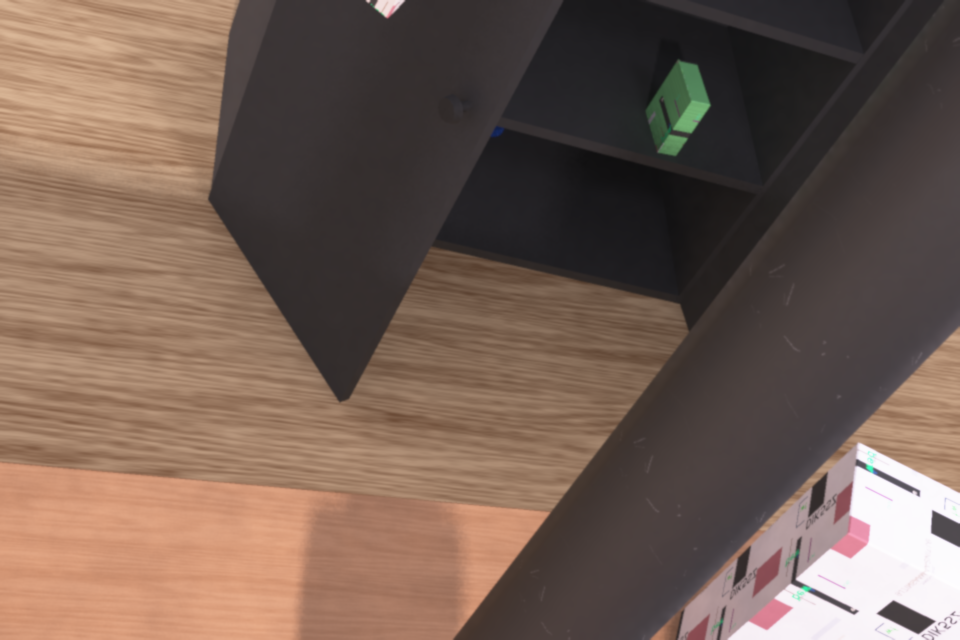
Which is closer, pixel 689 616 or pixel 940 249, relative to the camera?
pixel 940 249

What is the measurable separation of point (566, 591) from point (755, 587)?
355 mm

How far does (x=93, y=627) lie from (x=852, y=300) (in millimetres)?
532

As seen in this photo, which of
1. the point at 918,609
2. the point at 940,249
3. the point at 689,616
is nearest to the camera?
the point at 940,249

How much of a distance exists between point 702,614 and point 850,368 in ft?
1.726

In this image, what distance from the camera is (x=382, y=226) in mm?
1511

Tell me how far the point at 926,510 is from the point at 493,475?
0.973m

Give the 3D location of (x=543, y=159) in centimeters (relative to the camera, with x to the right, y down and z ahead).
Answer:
(9.2, -23.4, 206.3)

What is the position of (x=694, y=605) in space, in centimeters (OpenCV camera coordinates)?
(13.6, 18.1, 89.9)

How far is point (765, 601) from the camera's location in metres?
0.788

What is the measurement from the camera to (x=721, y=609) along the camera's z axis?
0.848m

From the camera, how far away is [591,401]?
183.1 centimetres

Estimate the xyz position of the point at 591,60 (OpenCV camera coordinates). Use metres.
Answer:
(0.146, -0.339, 1.852)

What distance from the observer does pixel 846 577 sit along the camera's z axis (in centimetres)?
74.9

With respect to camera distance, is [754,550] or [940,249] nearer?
[940,249]

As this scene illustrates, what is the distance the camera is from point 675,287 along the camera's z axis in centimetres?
200.1

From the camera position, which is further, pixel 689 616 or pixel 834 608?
pixel 689 616

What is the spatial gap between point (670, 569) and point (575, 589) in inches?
1.57

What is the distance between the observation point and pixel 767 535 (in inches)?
32.83

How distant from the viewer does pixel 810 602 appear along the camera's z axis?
771mm

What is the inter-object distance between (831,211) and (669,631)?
0.589 meters

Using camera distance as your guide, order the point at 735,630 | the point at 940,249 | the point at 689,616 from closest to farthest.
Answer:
the point at 940,249 → the point at 735,630 → the point at 689,616

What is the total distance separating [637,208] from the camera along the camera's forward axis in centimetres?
207.5
